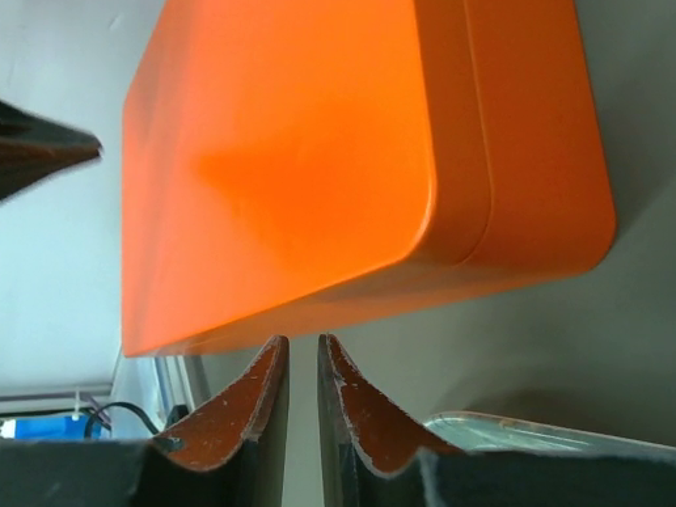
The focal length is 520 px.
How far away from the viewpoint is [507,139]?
119 millimetres

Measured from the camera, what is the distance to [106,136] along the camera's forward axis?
472mm

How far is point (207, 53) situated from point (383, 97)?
0.441 feet

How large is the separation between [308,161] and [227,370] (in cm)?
25.4

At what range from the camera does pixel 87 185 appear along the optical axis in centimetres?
50.1

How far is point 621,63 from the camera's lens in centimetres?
13.9

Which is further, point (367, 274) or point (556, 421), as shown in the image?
point (556, 421)

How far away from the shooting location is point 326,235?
0.133 metres

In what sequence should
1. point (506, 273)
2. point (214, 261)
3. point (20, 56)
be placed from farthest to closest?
point (20, 56), point (214, 261), point (506, 273)

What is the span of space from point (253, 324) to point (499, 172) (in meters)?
0.120

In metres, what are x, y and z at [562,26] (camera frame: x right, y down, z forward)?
(0.062, -0.062, 0.146)

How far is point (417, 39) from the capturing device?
0.108 meters

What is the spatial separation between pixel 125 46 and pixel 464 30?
0.392 meters

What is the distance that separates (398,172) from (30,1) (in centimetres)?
40.4

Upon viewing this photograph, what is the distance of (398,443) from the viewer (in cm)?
7.3

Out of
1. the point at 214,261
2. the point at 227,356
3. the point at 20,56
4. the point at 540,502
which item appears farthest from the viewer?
the point at 20,56

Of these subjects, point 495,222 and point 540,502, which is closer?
point 540,502

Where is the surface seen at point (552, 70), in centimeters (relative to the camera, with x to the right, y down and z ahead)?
(5.5, -4.7, 13.7)

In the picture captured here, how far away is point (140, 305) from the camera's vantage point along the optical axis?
0.301 metres

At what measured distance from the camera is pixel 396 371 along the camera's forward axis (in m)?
0.204

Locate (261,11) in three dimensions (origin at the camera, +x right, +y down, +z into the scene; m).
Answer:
(-0.026, -0.082, 0.176)

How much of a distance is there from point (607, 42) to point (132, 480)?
0.157 meters

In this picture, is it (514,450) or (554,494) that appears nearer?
(554,494)
